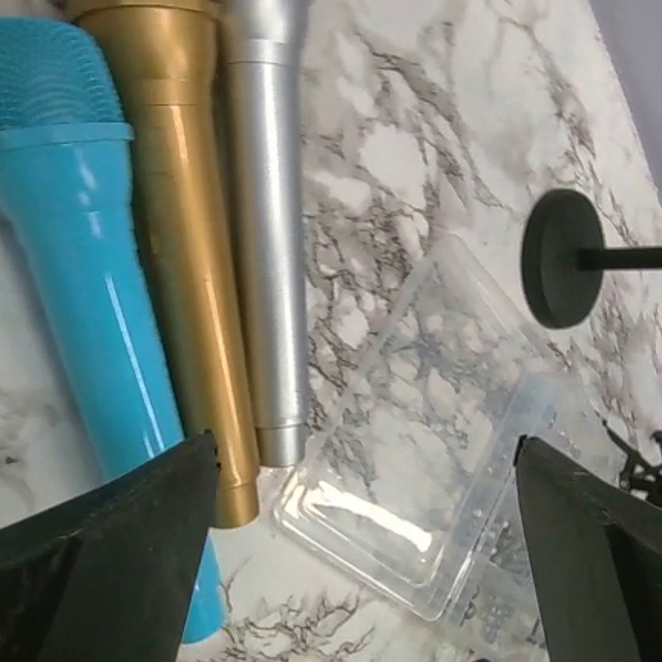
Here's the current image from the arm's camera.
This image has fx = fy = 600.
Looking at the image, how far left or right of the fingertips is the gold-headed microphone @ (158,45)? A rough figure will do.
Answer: Left 7 cm
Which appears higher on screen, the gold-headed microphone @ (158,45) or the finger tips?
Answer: The gold-headed microphone @ (158,45)
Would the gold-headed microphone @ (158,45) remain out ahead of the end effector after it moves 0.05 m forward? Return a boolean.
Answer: True
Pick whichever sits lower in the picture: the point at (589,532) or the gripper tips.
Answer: The point at (589,532)
